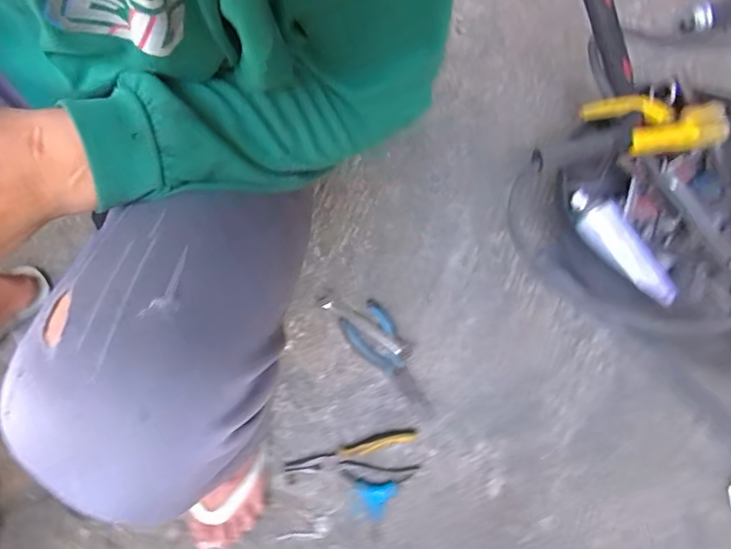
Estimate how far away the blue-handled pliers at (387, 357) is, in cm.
72.8
